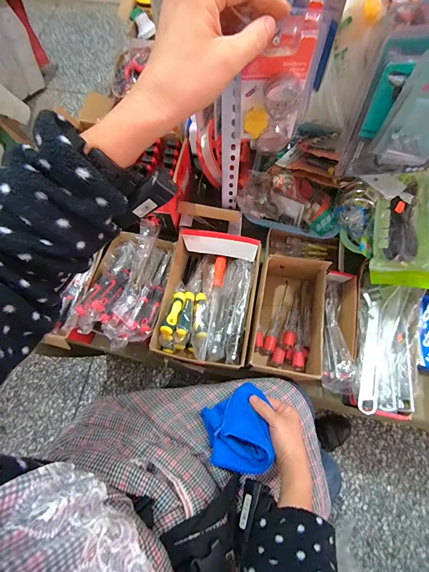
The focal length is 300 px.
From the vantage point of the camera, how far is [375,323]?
58.9 cm

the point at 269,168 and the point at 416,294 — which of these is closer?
the point at 416,294

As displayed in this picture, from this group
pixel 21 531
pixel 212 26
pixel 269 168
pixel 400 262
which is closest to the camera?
pixel 21 531

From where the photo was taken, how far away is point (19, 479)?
0.214m

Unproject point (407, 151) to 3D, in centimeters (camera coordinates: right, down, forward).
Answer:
(22.5, -15.6, 34.9)

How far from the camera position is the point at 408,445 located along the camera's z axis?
953 mm

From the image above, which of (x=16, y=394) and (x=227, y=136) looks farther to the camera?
(x=16, y=394)

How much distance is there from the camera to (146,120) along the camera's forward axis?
0.231 m

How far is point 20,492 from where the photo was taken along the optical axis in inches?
8.30

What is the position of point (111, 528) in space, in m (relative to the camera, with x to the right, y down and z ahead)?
(-0.083, 0.195, 0.242)

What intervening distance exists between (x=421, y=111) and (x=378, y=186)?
26.5cm

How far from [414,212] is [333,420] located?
696mm

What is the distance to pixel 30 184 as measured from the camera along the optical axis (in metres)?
0.232

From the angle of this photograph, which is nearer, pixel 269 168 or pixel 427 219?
pixel 427 219

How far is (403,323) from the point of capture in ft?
1.901

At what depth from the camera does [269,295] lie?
2.232 feet

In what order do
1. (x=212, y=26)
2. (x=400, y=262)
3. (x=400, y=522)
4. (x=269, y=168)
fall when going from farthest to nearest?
1. (x=400, y=522)
2. (x=269, y=168)
3. (x=400, y=262)
4. (x=212, y=26)

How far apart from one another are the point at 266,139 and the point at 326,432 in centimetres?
93.5

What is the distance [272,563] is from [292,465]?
4.53 inches

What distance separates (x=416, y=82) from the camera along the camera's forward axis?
0.280m

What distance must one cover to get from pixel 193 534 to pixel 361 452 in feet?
2.620

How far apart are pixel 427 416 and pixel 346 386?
0.226m

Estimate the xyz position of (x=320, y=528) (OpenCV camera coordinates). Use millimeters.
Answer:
(125, 286, 355)
